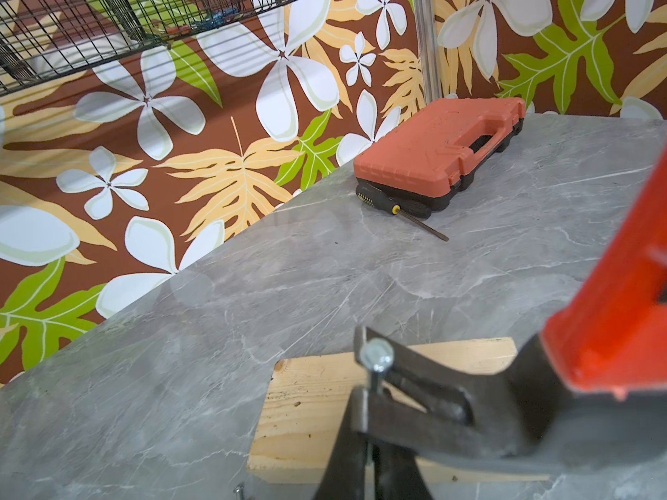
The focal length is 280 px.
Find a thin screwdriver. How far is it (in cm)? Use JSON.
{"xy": [372, 195], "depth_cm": 45.5}
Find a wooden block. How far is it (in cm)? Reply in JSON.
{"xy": [313, 382], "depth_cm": 23.1}
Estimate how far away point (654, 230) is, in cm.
4.0
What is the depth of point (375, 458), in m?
0.07
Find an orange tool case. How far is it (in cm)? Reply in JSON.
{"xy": [422, 163], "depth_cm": 41.3}
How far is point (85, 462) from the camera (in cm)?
27.8
